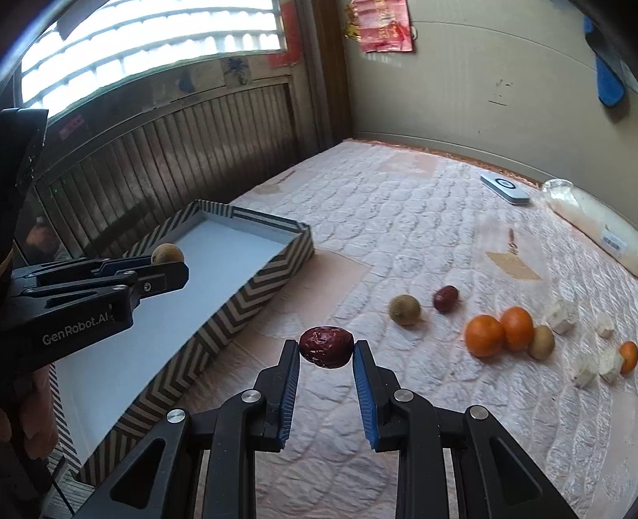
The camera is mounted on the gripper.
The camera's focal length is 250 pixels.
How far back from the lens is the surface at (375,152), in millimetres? 530 millimetres.
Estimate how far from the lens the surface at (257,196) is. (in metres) 0.408 metres.
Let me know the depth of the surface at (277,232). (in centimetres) 27.9 centimetres.
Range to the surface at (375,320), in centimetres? 19.3 centimetres.
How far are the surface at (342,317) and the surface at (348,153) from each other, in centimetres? 44.9 centimetres.
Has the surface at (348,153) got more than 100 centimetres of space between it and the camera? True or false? False.
